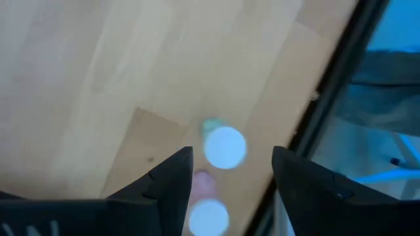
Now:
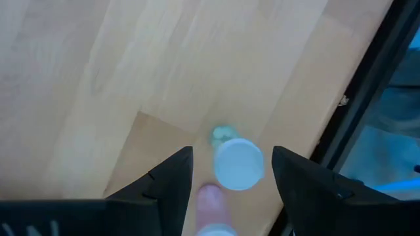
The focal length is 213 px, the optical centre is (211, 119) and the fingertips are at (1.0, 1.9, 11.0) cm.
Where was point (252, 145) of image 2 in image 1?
[236, 132]
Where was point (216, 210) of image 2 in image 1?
[207, 191]
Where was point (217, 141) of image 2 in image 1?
[207, 132]
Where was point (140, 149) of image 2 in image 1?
[138, 141]
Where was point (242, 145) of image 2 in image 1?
[227, 130]
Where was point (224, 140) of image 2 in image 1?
[213, 130]
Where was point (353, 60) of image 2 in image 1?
[323, 59]
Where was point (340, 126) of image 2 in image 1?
[311, 118]
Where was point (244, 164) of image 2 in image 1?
[229, 146]
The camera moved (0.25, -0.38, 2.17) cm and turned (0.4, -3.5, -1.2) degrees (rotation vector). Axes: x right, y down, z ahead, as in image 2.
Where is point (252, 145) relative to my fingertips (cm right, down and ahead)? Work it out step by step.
Match in image 1: (236, 132)
Lens distortion: small, but there's too little parallax to triangulate reliably
Depth by eye ~ 11.2 cm
Right of the camera = (x - centre x) * depth / focal length = (252 - 211) * 11.2 / 213 = 2.2 cm
Down from the camera = (y - centre y) * depth / focal length = (145 - 119) * 11.2 / 213 = 1.4 cm
Offset = (right, down, depth) - fingertips = (2.2, 1.4, 11.2) - (1.0, 1.9, 11.0) = (1.2, -0.5, 0.2) cm
Would the fingertips close on that exact spot? yes
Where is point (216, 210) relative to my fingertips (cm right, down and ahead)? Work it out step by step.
Match in image 1: (207, 191)
Lens distortion: small
With the camera's turn undone = (207, 191) rotated by (-0.4, 3.5, 1.2) degrees = (218, 193)
Disparity in y = 193 - 210 = -17 px
Pixels from centre = 193 - 119 = 74 px
Depth = (focal length * move down - pixels from centre * move ahead) / disparity = (213 * (-0.38) - 74 * 2.17) / (-17) = (-80.94 - 160.58) / (-17) = -241.52 / (-17) = 14.2 cm
Right of the camera = (x - centre x) * depth / focal length = (216 - 211) * 14.2 / 213 = 0.3 cm
Down from the camera = (y - centre y) * depth / focal length = (210 - 119) * 14.2 / 213 = 6.1 cm
Offset = (right, down, depth) - fingertips = (0.3, 6.1, 14.2) - (1.0, 1.9, 11.0) = (-0.7, 4.2, 3.2) cm
Would the fingertips close on that exact spot? no
